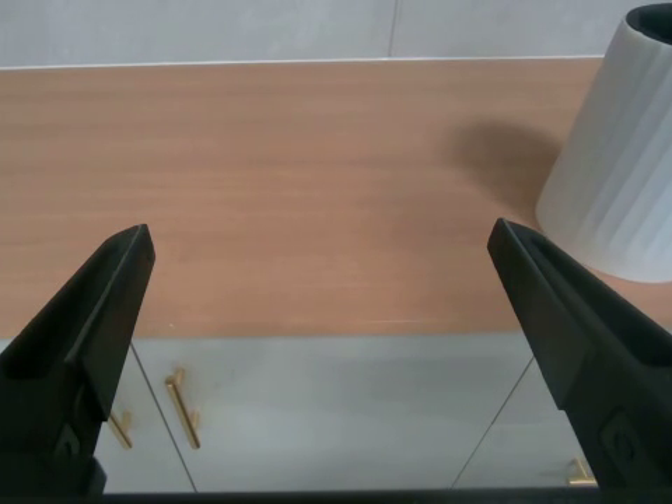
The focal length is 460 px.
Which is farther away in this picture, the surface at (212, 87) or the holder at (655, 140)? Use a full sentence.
When the surface at (212, 87) and the holder at (655, 140) are compared by camera distance, the farther is the surface at (212, 87).
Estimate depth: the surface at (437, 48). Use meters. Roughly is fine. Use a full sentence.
The distance from the camera to the surface at (437, 48) is 0.81 m.
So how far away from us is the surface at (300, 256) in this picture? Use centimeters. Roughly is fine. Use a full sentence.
The depth of the surface at (300, 256) is 44 cm.
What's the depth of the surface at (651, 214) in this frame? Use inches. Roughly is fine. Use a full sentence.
Seen from the camera, the surface at (651, 214) lies at a depth of 15 in.
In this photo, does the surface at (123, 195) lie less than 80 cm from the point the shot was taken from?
Yes
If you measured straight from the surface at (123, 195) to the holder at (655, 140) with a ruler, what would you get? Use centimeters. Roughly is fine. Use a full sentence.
Taking depth into account, the surface at (123, 195) and the holder at (655, 140) are 49 cm apart.
